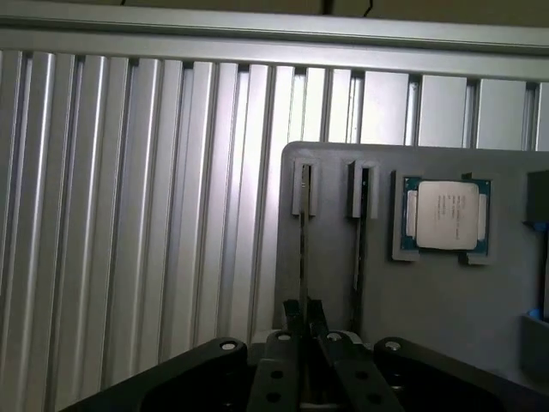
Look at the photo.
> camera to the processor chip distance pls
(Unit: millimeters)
207 mm
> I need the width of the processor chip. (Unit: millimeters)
37 mm
